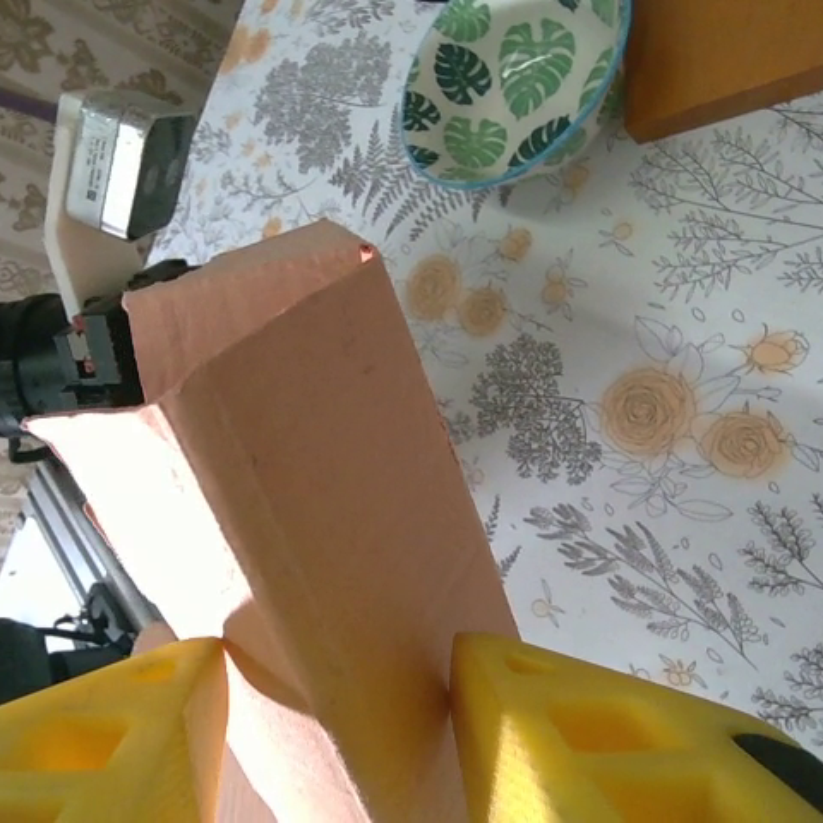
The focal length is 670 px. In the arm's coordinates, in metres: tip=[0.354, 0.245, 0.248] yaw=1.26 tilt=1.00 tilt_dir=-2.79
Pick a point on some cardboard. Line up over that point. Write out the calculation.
Cardboard: pixel (282, 498)
Where the gripper would land: (339, 665)
Gap right in the image ≈ 0.013 m, after correcting for the viewing angle (in raw pixels, the point is left of the landing spot)
Gap up in the image ≈ 0.020 m
Image right, in the arm's axes = (cos(yaw), sin(yaw)) = (cos(1.26), sin(1.26)) = (0.306, 0.952)
Image up, in the arm's axes = (-sin(yaw), cos(yaw)) = (-0.952, 0.306)
Move = gap right × image right + gap up × image up = 0.013 × (0.306, 0.952) + 0.020 × (-0.952, 0.306) = (-0.015, 0.018) m
Target = tip + move = (0.354, 0.245) + (-0.015, 0.018) = (0.339, 0.263) m
Length of the move = √((-0.015)² + 0.018²) = 0.023 m
Lined up before the move (within 0.02 m)? 0.023 ≥ 0.02, so no
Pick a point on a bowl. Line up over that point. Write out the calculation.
Bowl: pixel (510, 93)
Where the gripper would land: (339, 665)
Gap right in the image ≈ -0.068 m, after correcting for the viewing angle (in raw pixels, the point is right of the landing spot)
Gap up in the image ≈ 0.277 m
Image right, in the arm's axes = (cos(yaw), sin(yaw)) = (cos(1.26), sin(1.26)) = (0.306, 0.952)
Image up, in the arm's axes = (-sin(yaw), cos(yaw)) = (-0.952, 0.306)
Move = gap right × image right + gap up × image up = -0.068 × (0.306, 0.952) + 0.277 × (-0.952, 0.306) = (-0.285, 0.020) m
Target = tip + move = (0.354, 0.245) + (-0.285, 0.020) = (0.069, 0.265) m
Length of the move = √((-0.285)² + 0.020²) = 0.286 m
Lined up before the move (within 0.02 m)? 0.286 ≥ 0.02, so no
